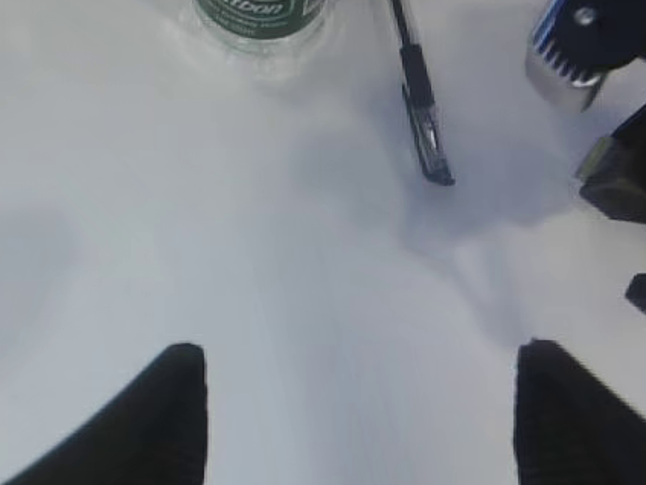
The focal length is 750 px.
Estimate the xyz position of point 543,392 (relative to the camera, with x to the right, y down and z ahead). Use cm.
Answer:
(3.0, 2.1, 10.4)

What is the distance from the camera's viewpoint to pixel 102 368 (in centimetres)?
31.2

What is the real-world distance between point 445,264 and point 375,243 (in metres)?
0.033

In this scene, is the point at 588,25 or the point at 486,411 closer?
the point at 588,25

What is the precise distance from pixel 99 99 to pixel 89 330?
99 mm

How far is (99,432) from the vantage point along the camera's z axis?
9.2cm

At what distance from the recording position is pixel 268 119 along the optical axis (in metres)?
0.336

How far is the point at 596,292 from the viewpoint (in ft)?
1.121

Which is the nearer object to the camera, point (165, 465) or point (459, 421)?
point (165, 465)

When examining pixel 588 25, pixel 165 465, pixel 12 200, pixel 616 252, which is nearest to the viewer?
pixel 165 465

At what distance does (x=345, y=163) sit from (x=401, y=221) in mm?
37

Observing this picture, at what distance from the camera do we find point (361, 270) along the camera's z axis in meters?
0.331

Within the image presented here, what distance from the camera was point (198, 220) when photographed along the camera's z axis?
12.82 inches

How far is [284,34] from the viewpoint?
0.313m

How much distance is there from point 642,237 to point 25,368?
0.276 metres

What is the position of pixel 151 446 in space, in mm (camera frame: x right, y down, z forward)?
(-21, 24, 93)

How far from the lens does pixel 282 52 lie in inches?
13.16

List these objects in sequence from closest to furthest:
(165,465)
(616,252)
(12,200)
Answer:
1. (165,465)
2. (12,200)
3. (616,252)

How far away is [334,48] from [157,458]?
0.277 metres

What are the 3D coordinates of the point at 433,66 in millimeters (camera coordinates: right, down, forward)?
(52, -83, 350)

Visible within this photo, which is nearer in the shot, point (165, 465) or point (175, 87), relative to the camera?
point (165, 465)

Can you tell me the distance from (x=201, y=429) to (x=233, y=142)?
22.8cm

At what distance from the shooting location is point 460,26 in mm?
355
